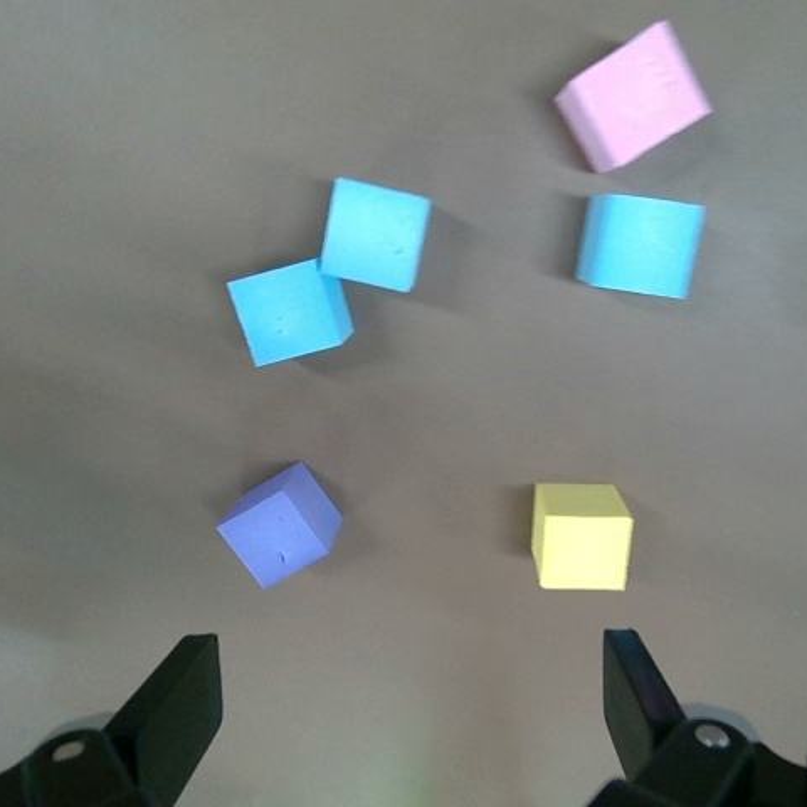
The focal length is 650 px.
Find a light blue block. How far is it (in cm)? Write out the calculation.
Location: (291, 310)
Edges: (280, 269), (303, 353)
Size in pixels = sqrt((303 - 280)^2 + (353 - 269)^2) = 87 px
True size ≈ 5.7 cm
Distance = focal length * true size / size in pixels = 650 * 5.7 / 87 = 42.6 cm
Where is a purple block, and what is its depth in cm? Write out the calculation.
Location: (639, 96)
Edges: (607, 56), (658, 141)
Size in pixels = sqrt((658 - 607)^2 + (141 - 56)^2) = 99 px
True size ≈ 5.9 cm
Distance = focal length * true size / size in pixels = 650 * 5.9 / 99 = 38.7 cm
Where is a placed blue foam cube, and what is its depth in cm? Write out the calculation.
Location: (279, 528)
Edges: (239, 555), (328, 495)
Size in pixels = sqrt((328 - 239)^2 + (555 - 495)^2) = 107 px
True size ≈ 8.1 cm
Distance = focal length * true size / size in pixels = 650 * 8.1 / 107 = 49.2 cm
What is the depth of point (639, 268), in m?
0.42
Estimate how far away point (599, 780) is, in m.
0.60
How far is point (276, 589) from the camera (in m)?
0.55
